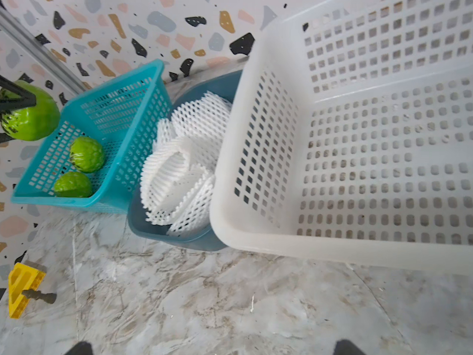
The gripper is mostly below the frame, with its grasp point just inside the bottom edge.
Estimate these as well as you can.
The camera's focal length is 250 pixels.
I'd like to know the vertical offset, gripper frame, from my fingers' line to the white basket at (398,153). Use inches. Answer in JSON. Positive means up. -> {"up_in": 1}
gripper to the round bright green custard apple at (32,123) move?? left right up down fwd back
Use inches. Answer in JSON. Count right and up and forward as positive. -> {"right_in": -10, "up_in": 1, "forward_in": 12}
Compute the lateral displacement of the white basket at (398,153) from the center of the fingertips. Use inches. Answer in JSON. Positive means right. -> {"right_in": 7}
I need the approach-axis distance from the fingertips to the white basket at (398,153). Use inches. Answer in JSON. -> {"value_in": 7}
